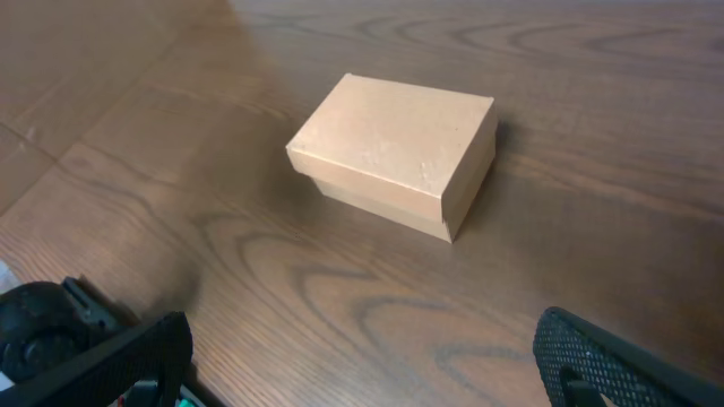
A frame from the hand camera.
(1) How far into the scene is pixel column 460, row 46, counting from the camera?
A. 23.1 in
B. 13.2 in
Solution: A.
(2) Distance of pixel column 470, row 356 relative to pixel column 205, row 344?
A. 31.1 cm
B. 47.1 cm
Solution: A.
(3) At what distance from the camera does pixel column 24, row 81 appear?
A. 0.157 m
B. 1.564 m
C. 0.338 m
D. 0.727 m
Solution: D.
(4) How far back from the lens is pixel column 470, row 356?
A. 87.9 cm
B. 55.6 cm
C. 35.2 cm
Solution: C.
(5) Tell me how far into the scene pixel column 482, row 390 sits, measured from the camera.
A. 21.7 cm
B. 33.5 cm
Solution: B.
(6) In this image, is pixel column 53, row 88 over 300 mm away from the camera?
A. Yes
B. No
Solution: A.
